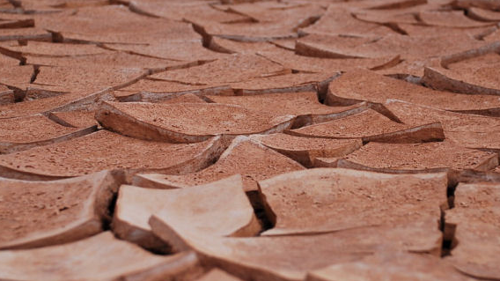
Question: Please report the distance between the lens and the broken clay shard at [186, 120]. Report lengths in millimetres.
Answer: 685

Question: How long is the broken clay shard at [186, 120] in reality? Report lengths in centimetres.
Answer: 13.0

